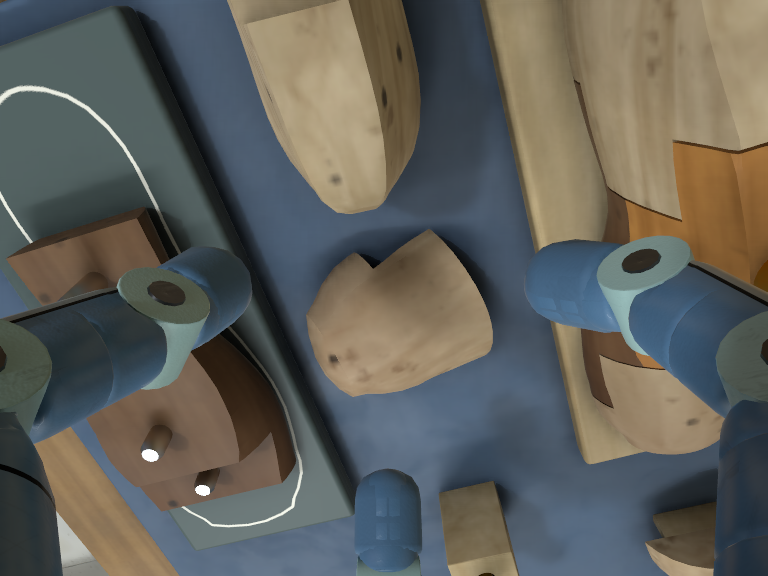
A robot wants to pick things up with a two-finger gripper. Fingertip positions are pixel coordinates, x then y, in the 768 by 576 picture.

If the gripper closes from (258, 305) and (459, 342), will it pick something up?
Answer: No

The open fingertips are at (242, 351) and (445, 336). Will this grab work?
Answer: No

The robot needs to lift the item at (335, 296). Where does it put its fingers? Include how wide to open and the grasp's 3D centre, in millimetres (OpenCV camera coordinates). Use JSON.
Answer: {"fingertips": [[286, 322], [515, 305]], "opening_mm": 90, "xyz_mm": [6, 10, 217]}

